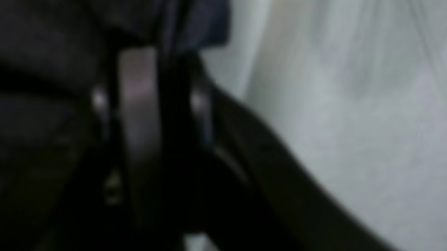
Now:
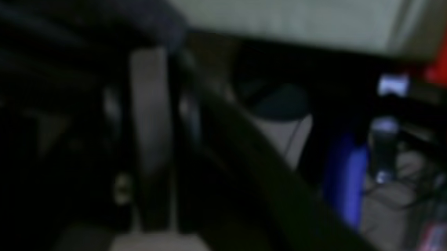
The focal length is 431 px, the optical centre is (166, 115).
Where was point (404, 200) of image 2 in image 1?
out of view
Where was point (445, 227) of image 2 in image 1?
out of view
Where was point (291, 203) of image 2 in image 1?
on the gripper
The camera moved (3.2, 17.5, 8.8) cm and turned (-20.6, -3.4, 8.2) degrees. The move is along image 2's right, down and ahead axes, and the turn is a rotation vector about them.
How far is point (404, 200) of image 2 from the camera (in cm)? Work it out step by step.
In image 1: out of view, so can't triangulate
Depth by eye ≈ 97.7 cm
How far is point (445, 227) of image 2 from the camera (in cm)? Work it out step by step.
In image 1: out of view, so can't triangulate
Depth by eye ≈ 97.7 cm
